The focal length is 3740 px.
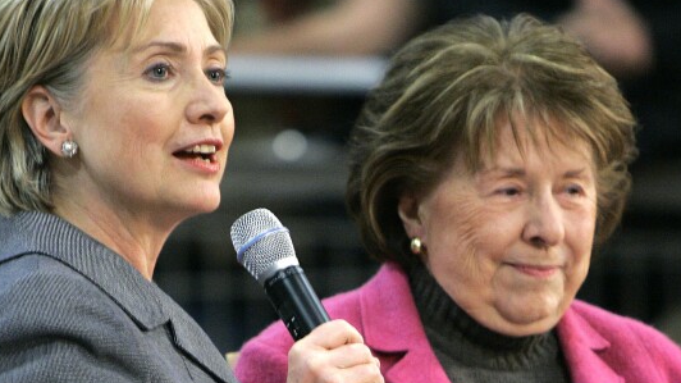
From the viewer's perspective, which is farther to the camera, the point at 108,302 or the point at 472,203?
the point at 472,203

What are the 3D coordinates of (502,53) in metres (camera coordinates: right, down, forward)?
(0.25, -0.21, 5.66)

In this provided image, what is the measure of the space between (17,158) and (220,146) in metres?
0.27

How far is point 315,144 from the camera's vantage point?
10134 millimetres

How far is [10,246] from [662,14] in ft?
17.9

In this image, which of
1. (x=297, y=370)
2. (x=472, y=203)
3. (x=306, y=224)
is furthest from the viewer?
(x=306, y=224)

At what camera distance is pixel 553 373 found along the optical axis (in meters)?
5.81

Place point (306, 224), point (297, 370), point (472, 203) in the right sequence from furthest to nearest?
point (306, 224) → point (472, 203) → point (297, 370)

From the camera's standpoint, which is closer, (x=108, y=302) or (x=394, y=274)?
(x=108, y=302)

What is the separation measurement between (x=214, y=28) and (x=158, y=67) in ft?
1.01

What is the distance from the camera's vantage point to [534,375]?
577 cm

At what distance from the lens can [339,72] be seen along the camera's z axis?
394 inches

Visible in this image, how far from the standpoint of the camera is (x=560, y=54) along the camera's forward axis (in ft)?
18.6

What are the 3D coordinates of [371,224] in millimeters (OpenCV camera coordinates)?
(49, 52, 5855)

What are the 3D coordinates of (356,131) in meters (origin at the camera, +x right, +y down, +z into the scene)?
(0.03, -0.10, 5.93)

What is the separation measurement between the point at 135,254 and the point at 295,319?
38 centimetres

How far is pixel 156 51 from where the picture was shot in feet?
15.9

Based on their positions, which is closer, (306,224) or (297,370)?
(297,370)

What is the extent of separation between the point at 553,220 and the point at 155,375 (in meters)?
1.11

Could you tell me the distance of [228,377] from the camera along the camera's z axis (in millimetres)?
4963

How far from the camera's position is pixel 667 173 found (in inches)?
392

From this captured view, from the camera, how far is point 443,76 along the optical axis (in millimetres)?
5646

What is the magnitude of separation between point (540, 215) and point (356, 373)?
109 cm
